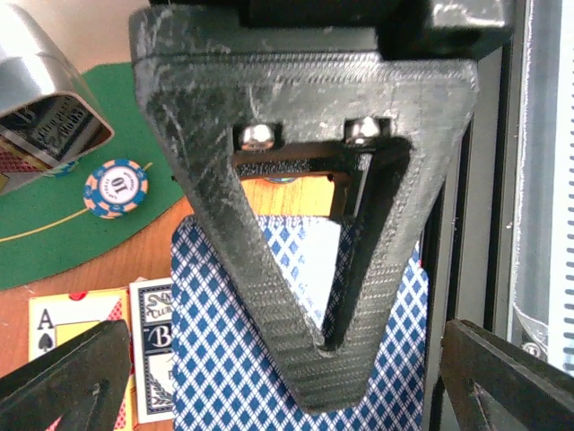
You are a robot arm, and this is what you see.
What is the distance that the fingertips are from the blue diamond-backed card in cm? No need to be exact. Leave out the unit.
2
